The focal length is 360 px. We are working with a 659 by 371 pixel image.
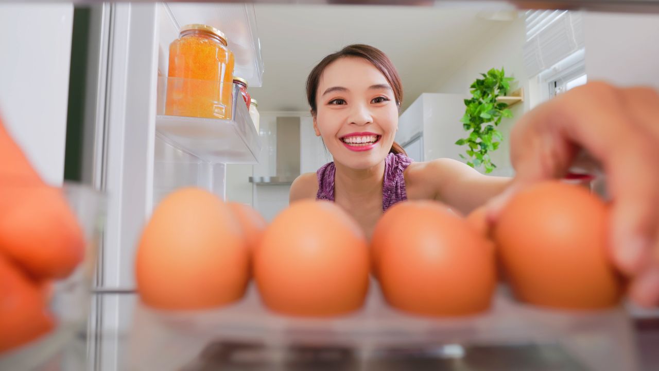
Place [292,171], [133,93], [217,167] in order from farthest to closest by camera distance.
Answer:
[292,171], [217,167], [133,93]

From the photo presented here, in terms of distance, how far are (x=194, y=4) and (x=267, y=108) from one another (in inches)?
176

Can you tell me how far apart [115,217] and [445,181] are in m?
0.98

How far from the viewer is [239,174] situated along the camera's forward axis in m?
5.11

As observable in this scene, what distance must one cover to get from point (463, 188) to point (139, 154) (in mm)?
825

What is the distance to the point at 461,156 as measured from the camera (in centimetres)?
298

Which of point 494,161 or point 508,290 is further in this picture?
point 494,161

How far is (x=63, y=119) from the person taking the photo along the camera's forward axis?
1.38 ft

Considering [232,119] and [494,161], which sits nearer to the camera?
[232,119]

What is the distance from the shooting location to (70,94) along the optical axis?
49 centimetres

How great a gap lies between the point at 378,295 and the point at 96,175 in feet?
1.55

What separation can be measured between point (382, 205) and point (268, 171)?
4099 mm

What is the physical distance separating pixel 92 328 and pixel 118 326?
16mm

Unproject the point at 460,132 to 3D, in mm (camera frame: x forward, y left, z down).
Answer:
(3369, -1235, -497)

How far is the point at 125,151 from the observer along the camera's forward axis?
0.53m

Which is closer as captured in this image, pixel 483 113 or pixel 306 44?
pixel 483 113

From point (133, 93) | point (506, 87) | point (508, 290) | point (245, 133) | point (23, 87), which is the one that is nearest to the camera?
point (508, 290)

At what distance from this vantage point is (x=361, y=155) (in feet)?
3.93

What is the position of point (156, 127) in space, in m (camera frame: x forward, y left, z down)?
(0.70, 0.34, -0.11)

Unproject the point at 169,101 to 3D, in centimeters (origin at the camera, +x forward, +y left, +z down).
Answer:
(66, 29, -15)

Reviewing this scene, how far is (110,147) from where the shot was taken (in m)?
0.52

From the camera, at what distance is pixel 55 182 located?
406 mm

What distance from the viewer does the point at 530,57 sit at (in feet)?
7.93
